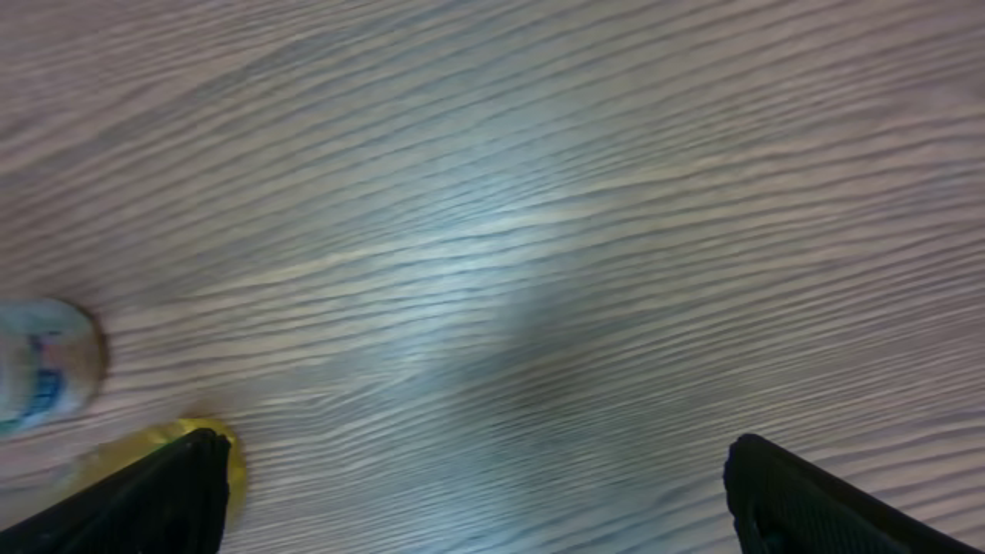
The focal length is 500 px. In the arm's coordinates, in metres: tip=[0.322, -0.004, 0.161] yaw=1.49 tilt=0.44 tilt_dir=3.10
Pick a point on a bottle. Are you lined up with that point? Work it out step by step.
Bottle: at (50, 337)
Where the gripper would land: (495, 344)
Error right in the image ≈ -0.216 m
Error up in the image ≈ 0.005 m
Image right, in the arm's axes = (cos(yaw), sin(yaw)) = (cos(1.49), sin(1.49)) = (0.081, 0.997)
Image up, in the arm's axes = (-sin(yaw), cos(yaw)) = (-0.997, 0.081)
Move = error right × image right + error up × image up = -0.216 × (0.081, 0.997) + 0.005 × (-0.997, 0.081) = (-0.022, -0.215) m
Goal = tip + move = (0.322, -0.004) + (-0.022, -0.215) = (0.300, -0.219) m
Length of the move = √((-0.022)² + (-0.215)²) = 0.216 m
Lined up (within 0.02 m)? 0.216 ≥ 0.02, so no
